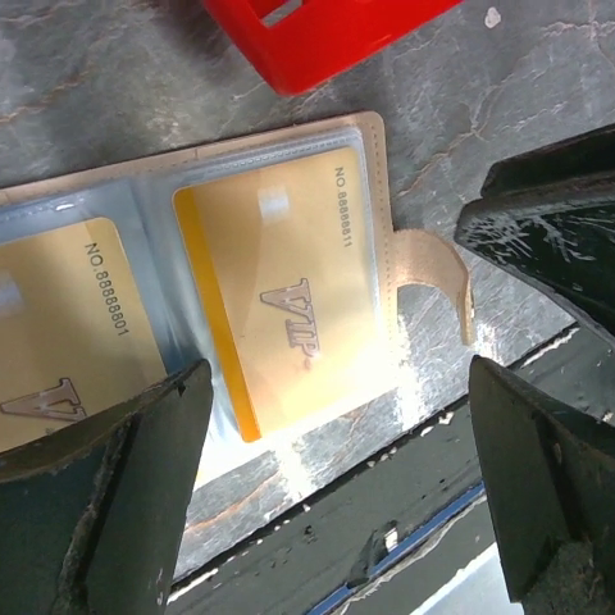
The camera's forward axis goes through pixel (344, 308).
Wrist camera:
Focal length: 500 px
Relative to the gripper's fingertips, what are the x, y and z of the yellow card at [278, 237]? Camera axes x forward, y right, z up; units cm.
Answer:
(0.1, -1.8, 4.1)
